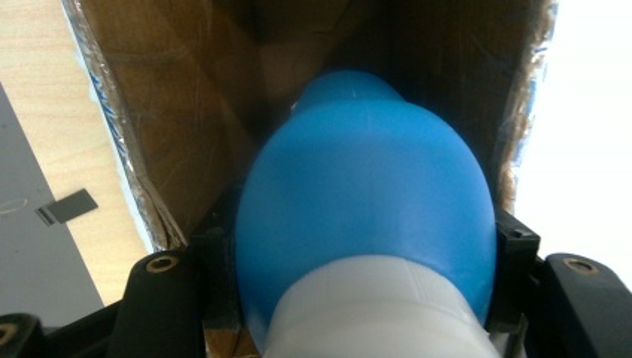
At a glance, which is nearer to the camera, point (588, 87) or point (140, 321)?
point (140, 321)

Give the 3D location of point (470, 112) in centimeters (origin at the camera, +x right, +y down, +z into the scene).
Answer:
(4.7, -2.0, 9.6)

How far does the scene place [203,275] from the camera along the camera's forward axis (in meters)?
0.073

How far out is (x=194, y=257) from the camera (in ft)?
0.237

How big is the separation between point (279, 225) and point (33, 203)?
1.203m

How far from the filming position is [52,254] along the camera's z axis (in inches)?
40.01

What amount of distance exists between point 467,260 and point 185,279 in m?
0.058

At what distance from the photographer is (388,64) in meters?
0.220

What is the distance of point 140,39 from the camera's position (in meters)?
0.088

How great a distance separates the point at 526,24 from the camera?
0.068m

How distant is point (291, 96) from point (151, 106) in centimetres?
15.0

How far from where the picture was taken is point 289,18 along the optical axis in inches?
8.41

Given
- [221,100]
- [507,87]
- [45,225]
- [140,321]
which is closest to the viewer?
[140,321]

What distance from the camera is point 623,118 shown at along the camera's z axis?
23.7 centimetres

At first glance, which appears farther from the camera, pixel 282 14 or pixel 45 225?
pixel 45 225

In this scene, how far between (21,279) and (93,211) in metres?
1.125

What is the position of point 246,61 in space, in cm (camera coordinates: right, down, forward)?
(-3.9, -6.7, 18.6)

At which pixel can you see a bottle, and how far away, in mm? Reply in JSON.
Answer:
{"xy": [368, 217], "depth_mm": 65}
